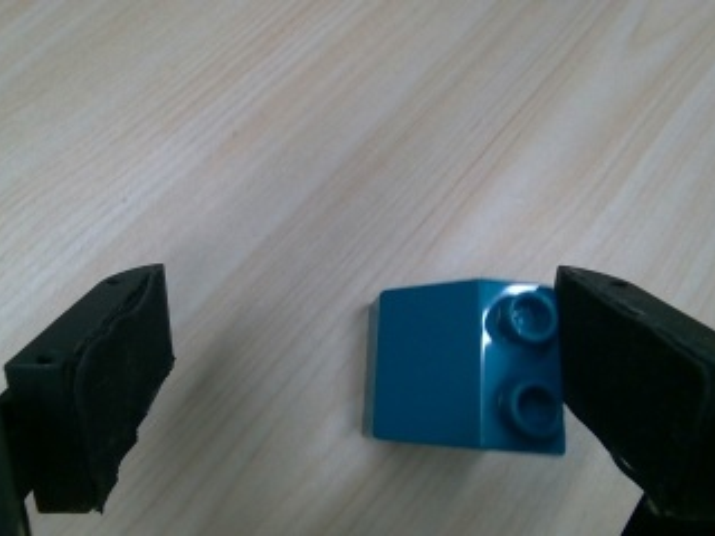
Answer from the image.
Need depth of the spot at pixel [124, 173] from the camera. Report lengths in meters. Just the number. 0.123
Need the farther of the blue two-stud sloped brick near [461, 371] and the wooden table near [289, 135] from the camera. wooden table
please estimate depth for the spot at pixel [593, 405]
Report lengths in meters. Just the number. 0.085
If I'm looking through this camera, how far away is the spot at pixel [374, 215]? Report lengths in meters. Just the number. 0.130
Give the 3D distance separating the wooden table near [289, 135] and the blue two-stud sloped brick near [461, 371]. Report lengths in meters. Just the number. 0.079
